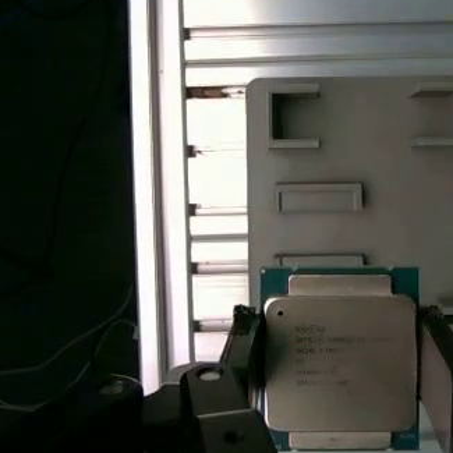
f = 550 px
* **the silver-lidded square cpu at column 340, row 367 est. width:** 4 centimetres
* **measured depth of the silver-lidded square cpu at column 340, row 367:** 15 centimetres
